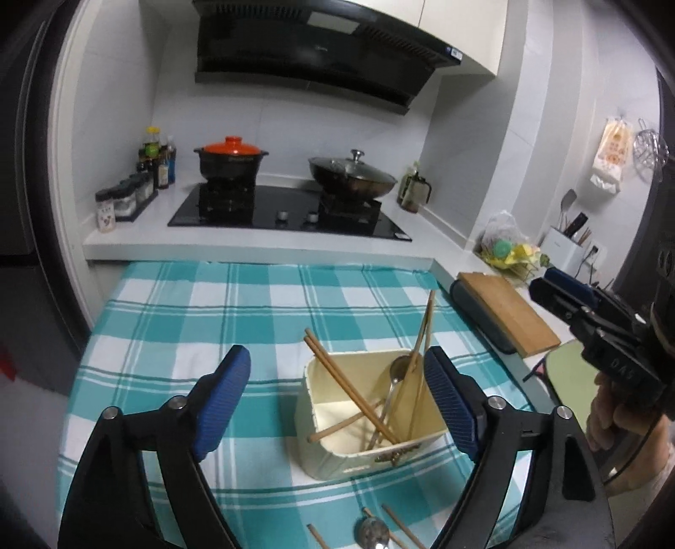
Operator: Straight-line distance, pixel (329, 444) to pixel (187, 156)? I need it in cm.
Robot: 111.6
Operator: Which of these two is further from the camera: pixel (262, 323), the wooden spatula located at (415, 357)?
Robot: pixel (262, 323)
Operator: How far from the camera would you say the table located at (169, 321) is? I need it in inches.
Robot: 16.2
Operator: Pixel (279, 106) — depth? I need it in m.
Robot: 0.870
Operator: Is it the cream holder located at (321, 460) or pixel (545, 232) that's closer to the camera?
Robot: cream holder located at (321, 460)
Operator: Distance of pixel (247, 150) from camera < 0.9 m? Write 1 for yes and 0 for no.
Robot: 1
